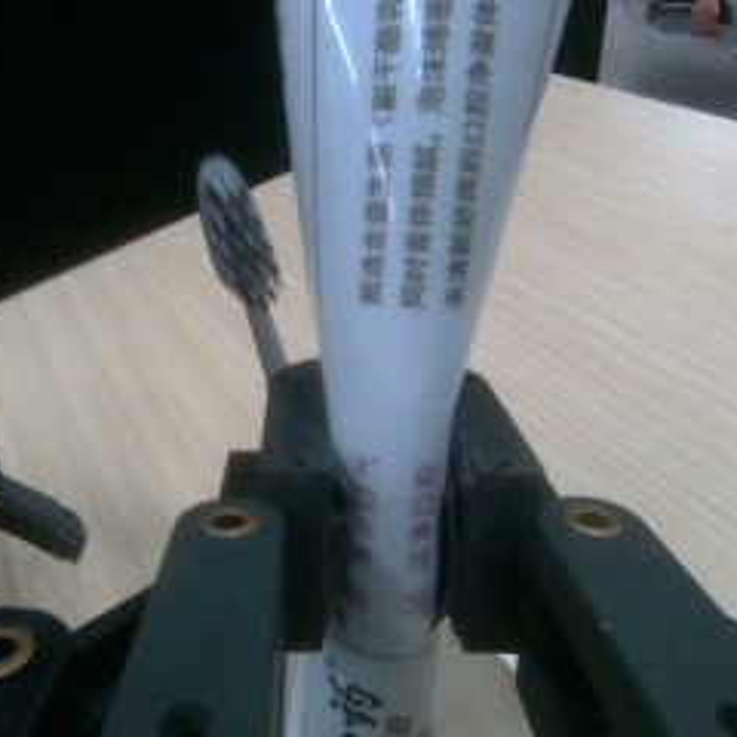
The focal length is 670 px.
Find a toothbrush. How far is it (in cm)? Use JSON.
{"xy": [241, 247], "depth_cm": 13.8}
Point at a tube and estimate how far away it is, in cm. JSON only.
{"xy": [416, 75], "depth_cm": 6.1}
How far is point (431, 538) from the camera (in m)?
0.083
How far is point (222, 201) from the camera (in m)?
0.131
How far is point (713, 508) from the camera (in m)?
0.249
